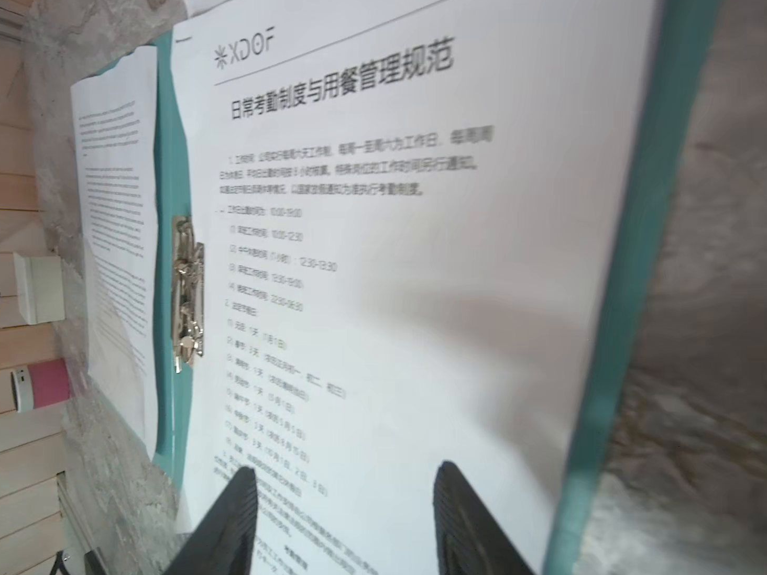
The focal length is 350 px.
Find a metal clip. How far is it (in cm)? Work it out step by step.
Position in the image: (188, 250)
Opposite edges: (188, 216), (188, 364)
Size in the image = 364 - 216 = 148 px
Real size ≈ 9.3 cm
Distance from the camera = focal length * real size / size in the image = 350 * 9.3 / 148 = 22.0 cm
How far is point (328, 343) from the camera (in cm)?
15.0
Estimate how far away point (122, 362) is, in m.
0.34
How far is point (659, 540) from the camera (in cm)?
8.6
